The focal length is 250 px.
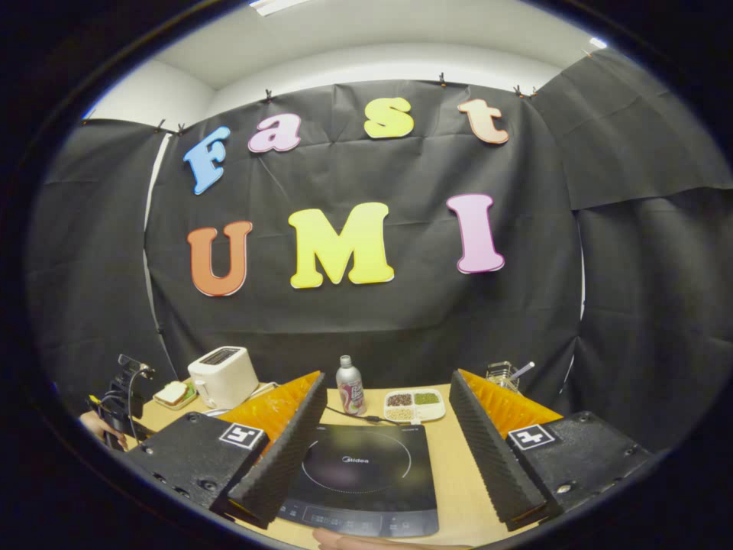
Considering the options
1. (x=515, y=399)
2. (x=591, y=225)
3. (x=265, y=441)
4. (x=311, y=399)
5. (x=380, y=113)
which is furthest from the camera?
(x=380, y=113)

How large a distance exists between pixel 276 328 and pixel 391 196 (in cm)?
65.9

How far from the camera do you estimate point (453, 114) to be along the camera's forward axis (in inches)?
29.83

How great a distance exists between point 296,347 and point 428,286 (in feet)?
1.699

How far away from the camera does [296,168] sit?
834 millimetres

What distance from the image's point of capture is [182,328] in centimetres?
78.4

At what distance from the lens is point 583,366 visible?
1.936 ft

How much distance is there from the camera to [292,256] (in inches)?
32.32

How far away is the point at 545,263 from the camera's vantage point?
2.282 ft

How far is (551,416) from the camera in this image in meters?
0.066

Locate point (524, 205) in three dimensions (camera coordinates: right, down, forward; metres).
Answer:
(0.561, -0.293, 0.713)

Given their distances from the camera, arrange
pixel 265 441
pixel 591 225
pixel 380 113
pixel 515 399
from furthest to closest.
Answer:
1. pixel 380 113
2. pixel 591 225
3. pixel 515 399
4. pixel 265 441

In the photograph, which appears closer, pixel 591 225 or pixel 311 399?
pixel 311 399

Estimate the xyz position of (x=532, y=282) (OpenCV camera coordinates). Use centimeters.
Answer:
(57.5, 2.6, 70.8)

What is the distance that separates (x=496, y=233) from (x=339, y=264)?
54.4cm

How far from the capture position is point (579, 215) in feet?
2.047

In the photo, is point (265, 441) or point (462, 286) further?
point (462, 286)

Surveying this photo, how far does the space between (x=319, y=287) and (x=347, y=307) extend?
120 mm

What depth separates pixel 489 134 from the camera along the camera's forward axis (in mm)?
735

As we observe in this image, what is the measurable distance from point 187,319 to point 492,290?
3.845 ft

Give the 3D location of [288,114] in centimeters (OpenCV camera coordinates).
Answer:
(-37.3, -81.9, 82.8)

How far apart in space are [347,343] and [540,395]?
2.759ft
